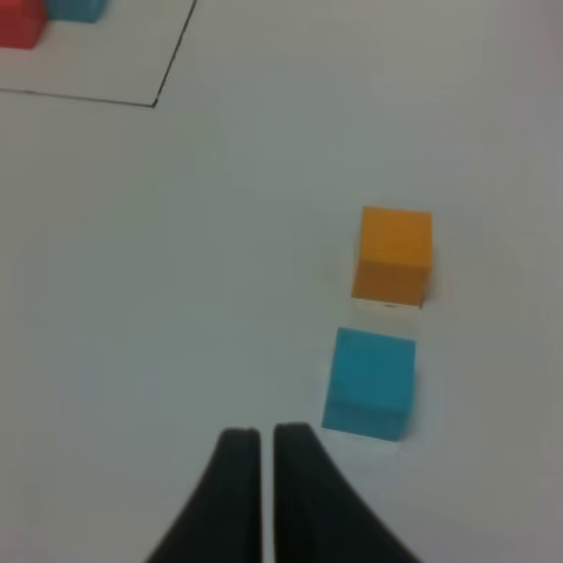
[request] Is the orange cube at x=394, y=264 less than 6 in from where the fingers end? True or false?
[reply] False
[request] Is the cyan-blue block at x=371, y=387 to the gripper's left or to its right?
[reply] Should be right.
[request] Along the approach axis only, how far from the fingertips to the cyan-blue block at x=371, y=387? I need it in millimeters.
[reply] Close to 205 mm.
